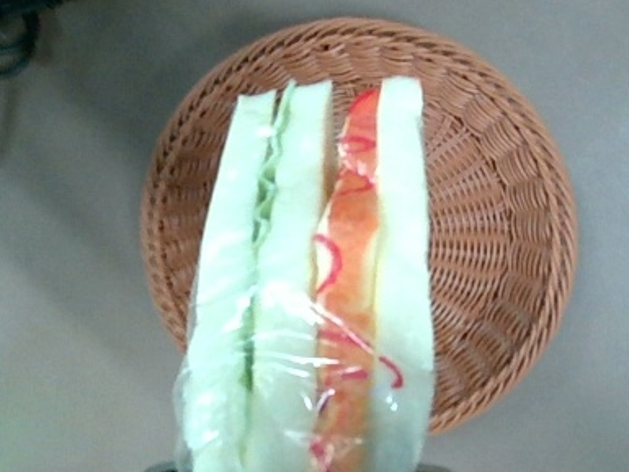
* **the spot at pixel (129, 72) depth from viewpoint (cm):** 48.6
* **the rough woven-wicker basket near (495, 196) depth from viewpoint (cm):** 43.8
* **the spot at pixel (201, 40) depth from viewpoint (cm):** 46.8
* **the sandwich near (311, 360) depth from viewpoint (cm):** 10.7
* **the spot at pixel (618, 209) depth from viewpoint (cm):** 43.3
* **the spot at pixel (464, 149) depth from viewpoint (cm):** 43.4
